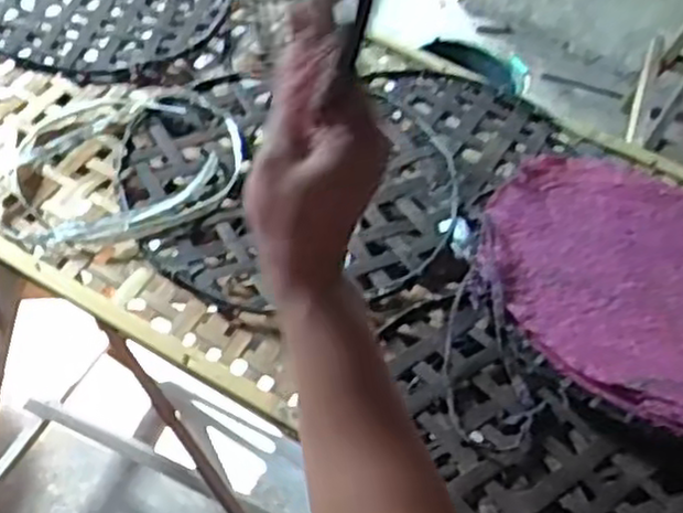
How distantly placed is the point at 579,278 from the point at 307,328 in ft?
1.653

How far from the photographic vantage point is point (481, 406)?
76.7cm

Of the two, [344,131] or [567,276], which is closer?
[344,131]

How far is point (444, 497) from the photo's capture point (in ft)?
1.358

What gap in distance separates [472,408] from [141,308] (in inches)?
12.81

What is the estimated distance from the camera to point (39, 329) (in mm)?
1514

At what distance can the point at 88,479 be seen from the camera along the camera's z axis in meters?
1.559

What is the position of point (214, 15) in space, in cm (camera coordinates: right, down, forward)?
(-17.6, -31.4, 110.8)

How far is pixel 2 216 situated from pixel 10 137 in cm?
12.6

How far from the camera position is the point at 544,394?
778 millimetres

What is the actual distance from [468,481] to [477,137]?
0.505 meters

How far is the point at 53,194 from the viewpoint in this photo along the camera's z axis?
85.1 cm

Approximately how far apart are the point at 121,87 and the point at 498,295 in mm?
507

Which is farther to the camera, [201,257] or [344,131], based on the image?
[201,257]

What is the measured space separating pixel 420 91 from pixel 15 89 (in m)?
0.517

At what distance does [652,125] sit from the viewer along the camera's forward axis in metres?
2.608

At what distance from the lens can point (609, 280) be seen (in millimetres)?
895

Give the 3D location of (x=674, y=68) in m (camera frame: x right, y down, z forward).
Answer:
(0.930, -0.521, 2.755)

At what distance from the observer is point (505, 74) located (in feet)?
8.485

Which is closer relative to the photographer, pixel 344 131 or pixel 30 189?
pixel 344 131

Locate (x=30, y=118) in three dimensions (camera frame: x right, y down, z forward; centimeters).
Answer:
(-36.4, -16.4, 91.7)
